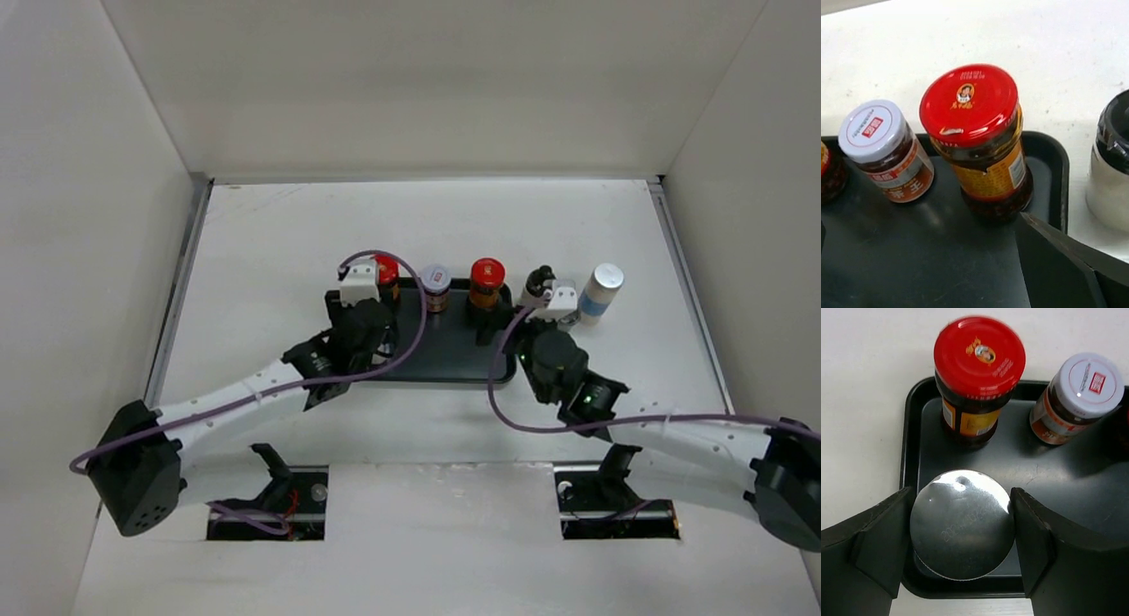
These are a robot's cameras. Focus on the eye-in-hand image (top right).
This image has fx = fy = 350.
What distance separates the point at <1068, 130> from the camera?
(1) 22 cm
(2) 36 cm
2
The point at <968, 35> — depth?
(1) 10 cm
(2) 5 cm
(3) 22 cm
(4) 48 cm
4
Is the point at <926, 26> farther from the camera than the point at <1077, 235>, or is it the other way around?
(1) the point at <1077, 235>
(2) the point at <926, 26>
2
